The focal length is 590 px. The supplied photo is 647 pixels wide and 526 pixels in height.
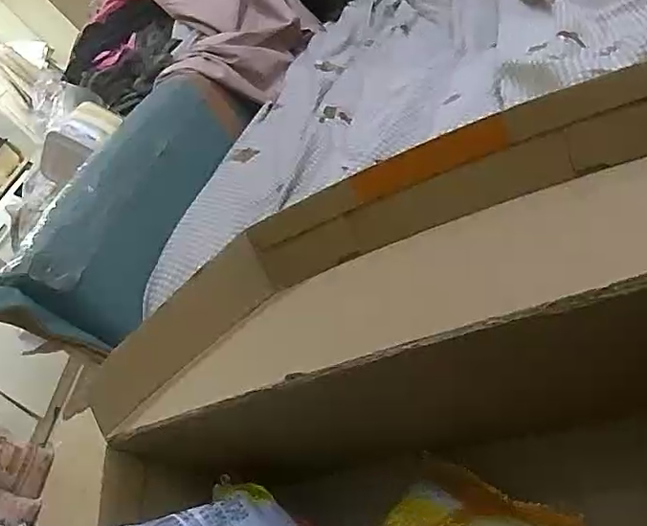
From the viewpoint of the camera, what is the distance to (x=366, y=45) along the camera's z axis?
94.2 cm

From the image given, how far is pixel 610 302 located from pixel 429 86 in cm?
58.4

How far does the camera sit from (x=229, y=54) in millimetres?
913

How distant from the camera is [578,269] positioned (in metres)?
0.159

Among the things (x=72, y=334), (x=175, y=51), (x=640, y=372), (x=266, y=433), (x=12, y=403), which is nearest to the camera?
(x=640, y=372)

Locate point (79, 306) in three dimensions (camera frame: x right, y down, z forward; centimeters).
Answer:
(-24.3, 3.2, 55.2)

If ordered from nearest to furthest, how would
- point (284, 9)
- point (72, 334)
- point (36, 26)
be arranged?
point (72, 334)
point (284, 9)
point (36, 26)

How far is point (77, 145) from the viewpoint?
76.3 cm

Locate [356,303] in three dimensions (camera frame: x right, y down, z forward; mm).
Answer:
(14, 17, 250)

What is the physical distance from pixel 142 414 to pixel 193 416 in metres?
0.049

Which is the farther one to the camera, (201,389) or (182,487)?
(182,487)

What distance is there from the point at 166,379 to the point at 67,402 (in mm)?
2466

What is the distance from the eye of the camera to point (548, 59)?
0.466 m

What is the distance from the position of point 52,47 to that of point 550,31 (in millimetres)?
3223

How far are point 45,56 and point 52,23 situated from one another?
237 mm

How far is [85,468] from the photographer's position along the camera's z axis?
188.3 cm

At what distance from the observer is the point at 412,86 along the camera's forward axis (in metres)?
0.703

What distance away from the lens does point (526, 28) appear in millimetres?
611

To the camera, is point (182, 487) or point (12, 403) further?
point (12, 403)

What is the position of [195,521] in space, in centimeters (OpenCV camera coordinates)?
(-5.5, 10.2, 22.1)

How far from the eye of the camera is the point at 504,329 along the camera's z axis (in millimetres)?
157

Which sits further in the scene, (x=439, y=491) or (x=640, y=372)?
(x=439, y=491)

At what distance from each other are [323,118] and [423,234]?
1.574ft
